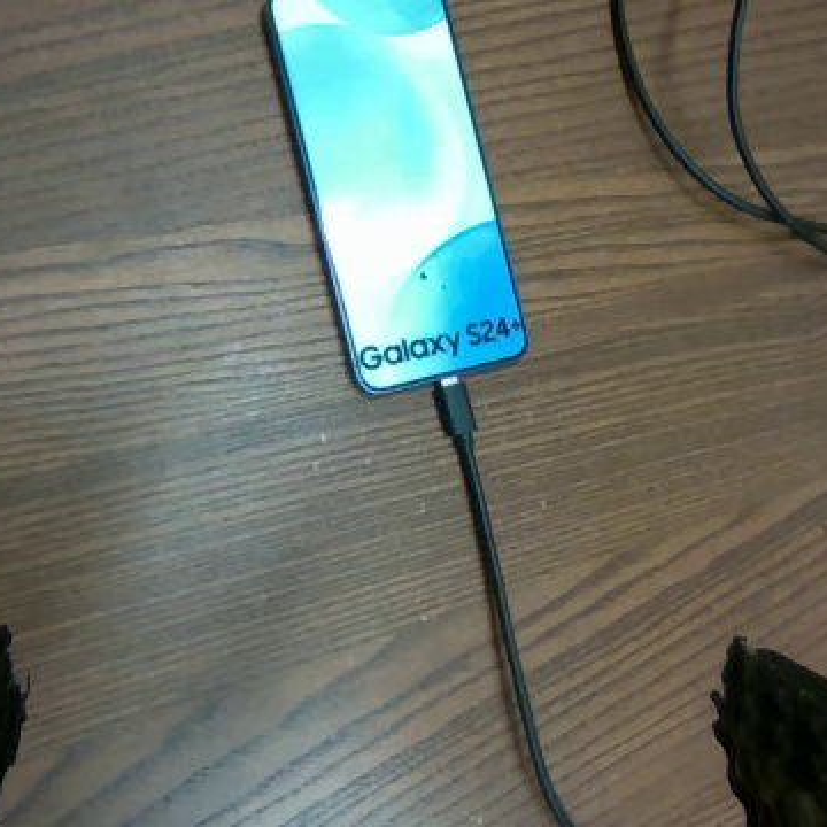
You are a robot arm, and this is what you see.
Prompt: sideways + vertical offset from gripper axis to the phone
Response: right: 9 mm; up: 26 mm

Prompt: What forward distance along the gripper's pointing direction separates the fingertips from the phone?
Response: 231 mm

